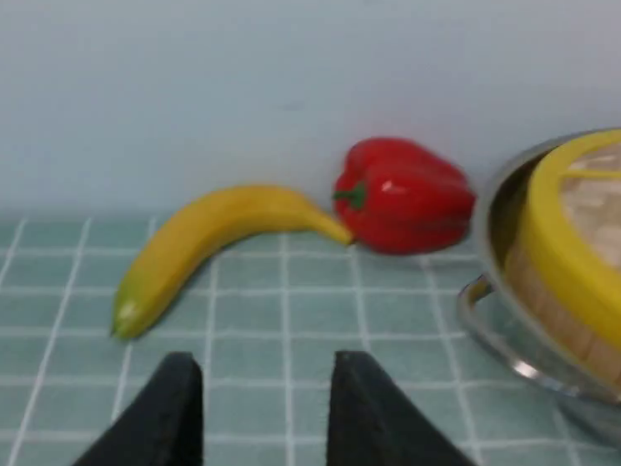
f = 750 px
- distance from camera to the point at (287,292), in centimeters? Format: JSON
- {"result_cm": 44.0}
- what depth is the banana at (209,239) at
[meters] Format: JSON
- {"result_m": 0.445}
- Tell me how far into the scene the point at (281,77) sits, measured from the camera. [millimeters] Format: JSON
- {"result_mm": 440}
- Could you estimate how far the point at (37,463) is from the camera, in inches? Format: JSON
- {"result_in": 13.3}
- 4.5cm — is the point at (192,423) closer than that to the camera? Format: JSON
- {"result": false}
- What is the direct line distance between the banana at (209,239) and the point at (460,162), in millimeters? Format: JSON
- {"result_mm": 169}
